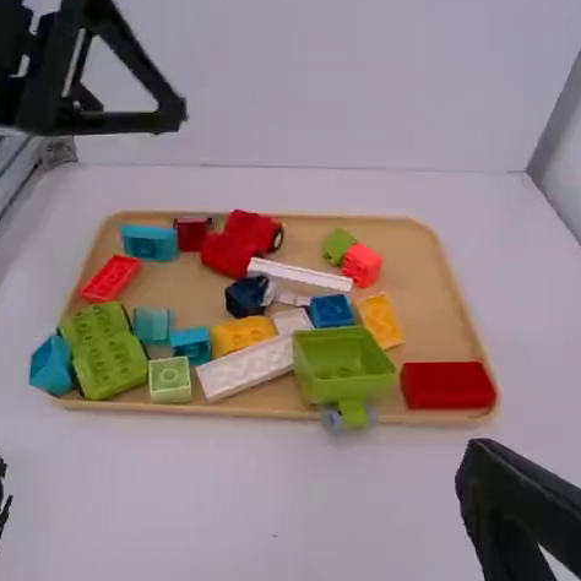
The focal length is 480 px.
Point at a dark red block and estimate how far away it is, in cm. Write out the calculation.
Pixel: (446, 384)
Endpoints: (400, 385), (493, 385)
Size in the image = 493 − 400 = 93 px
Actual size ≈ 7.1 cm
Depth = focal length × actual size / size in the image = 480 × 7.1 / 93 = 36.6 cm
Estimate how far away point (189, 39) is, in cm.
57.0
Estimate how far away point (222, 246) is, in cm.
49.6
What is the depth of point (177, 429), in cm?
37.9
